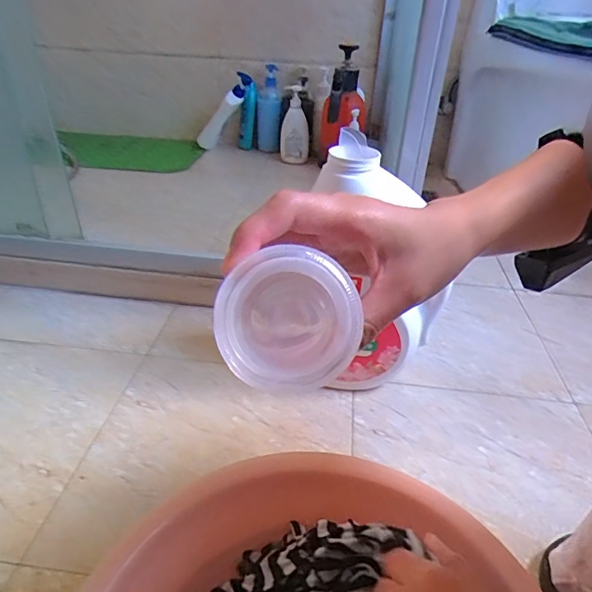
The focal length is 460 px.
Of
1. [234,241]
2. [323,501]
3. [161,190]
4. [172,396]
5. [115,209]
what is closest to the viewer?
[234,241]

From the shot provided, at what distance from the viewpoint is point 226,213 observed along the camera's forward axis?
114.2 centimetres

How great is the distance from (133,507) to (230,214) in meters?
0.783

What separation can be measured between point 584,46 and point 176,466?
1251 mm

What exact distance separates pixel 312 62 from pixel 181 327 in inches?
41.70

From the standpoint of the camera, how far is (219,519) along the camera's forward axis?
1.236ft

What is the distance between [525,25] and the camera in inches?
43.86

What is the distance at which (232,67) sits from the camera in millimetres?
1520

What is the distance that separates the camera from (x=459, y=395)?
63.4 cm

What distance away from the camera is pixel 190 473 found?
1.680 feet

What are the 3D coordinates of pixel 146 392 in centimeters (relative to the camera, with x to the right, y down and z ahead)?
(-19.8, 12.8, 61.3)

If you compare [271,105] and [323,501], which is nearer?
[323,501]

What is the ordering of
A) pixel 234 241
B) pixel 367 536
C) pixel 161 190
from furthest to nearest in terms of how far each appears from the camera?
pixel 161 190 → pixel 367 536 → pixel 234 241

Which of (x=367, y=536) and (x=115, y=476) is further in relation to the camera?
(x=115, y=476)

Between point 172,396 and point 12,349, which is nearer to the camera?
point 172,396

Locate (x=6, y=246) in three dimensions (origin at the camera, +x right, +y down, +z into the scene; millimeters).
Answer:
(-497, -86, 794)

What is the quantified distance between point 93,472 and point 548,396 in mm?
591

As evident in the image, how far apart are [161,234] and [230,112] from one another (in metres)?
0.689

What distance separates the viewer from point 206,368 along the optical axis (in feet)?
2.159

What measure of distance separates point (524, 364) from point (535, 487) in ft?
0.734

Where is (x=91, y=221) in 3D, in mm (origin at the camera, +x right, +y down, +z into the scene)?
(-469, -171, 1058)

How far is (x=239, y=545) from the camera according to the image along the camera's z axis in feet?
1.296

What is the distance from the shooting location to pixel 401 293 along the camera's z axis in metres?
0.222
